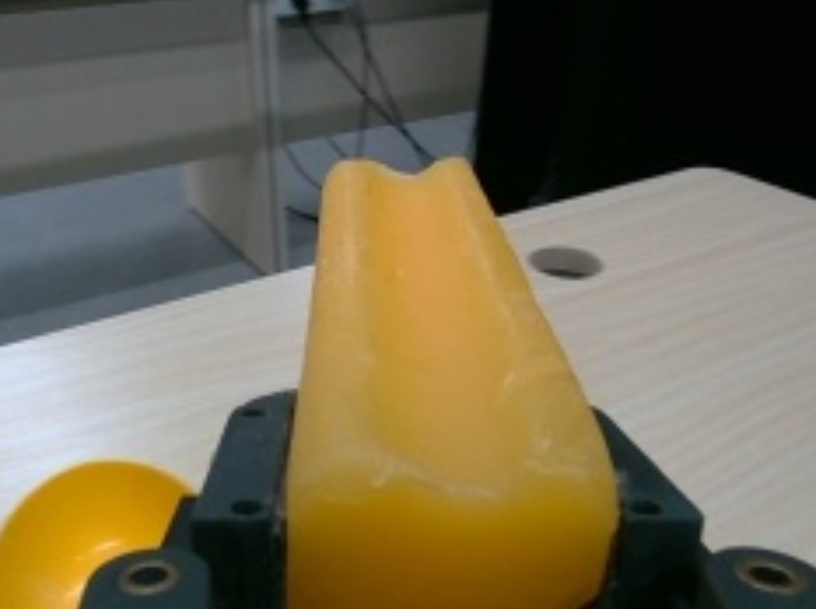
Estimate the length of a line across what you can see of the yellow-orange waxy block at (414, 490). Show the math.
Actual size ≈ 3.1 cm
Edges: (285, 490), (614, 490)
Size in pixels = 614 - 285 = 329 px
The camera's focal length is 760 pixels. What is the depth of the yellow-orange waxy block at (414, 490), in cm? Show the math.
Depth = focal length * actual size / size in pixels = 760 * 3.1 / 329 = 7.2 cm
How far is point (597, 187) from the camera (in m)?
1.482
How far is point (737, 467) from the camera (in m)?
0.352
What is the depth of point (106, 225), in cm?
238.6
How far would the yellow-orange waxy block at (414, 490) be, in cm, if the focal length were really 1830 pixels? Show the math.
Depth = focal length * actual size / size in pixels = 1830 * 3.1 / 329 = 17.2 cm
